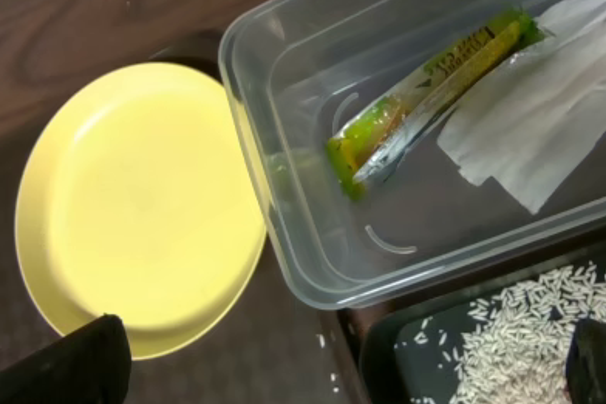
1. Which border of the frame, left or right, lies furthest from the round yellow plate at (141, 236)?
right
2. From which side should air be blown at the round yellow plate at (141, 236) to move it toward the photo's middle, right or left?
left
